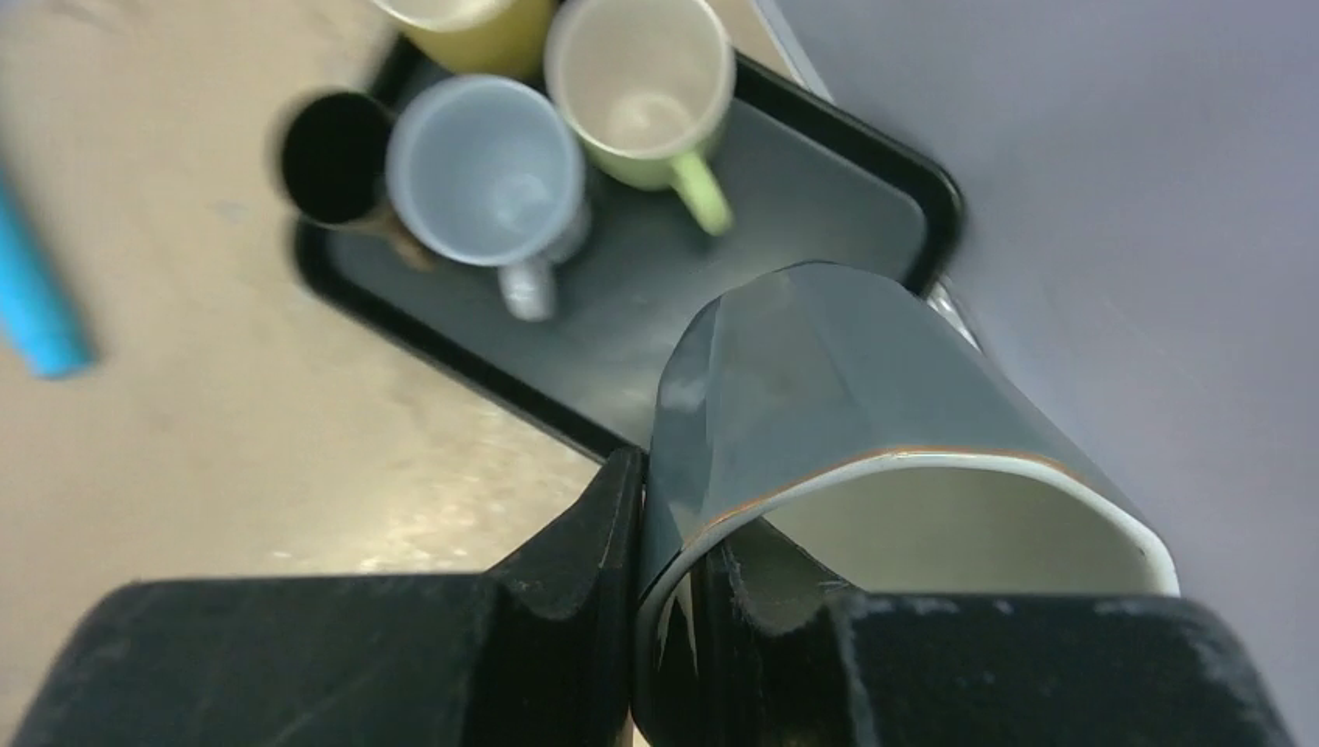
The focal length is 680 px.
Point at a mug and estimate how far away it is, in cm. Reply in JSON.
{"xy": [482, 164], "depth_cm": 35.3}
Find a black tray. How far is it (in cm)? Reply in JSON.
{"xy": [845, 201], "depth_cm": 40.0}
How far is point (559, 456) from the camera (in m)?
0.411
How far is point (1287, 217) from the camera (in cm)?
20.1
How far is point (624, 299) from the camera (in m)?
0.405
